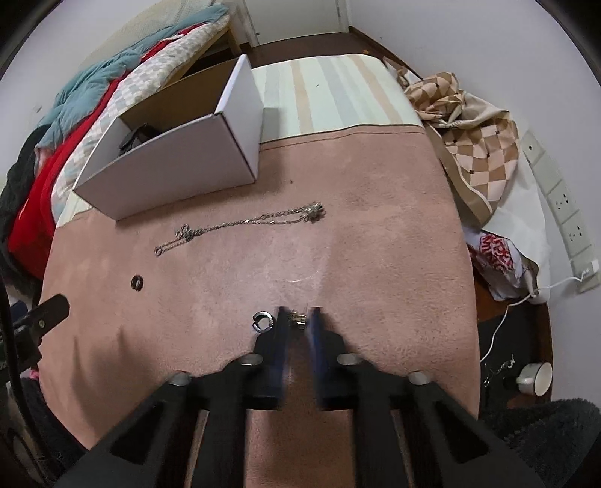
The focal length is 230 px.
Q: Between the surface at (143, 124) and the surface at (210, 134), which is at greater depth?
[A] the surface at (143, 124)
[B] the surface at (210, 134)
A: A
Q: Between the surface at (419, 219) and the surface at (452, 316), which is at greater depth?
[A] the surface at (419, 219)
[B] the surface at (452, 316)
A: A
Q: Between the surface at (234, 262) and the surface at (396, 73), which is at greater depth?
[A] the surface at (234, 262)
[B] the surface at (396, 73)
A: B
